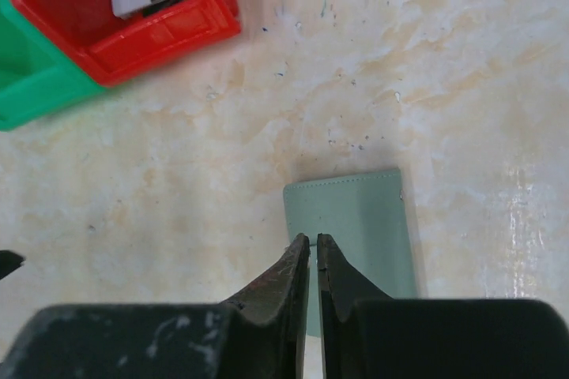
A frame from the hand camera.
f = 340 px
Is the red plastic bin near [114, 46] left or right of the gripper, and by how much, in cm?
13.6 left
The bright green plastic bin near [38, 82] left of the gripper? True or false?
true
If the hand keeps moving straight where it points, how far until the fingertips are level with the red plastic bin near [114, 46], in cm?
14.1
